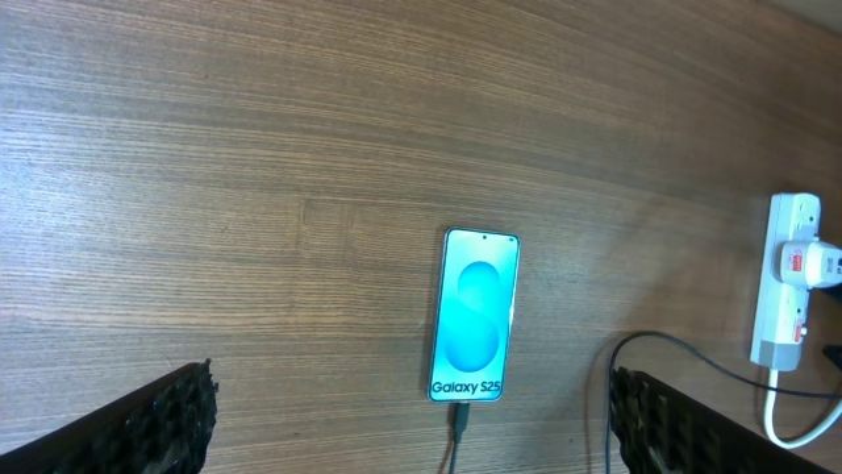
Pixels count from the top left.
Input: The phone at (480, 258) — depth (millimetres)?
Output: Roughly 364mm.
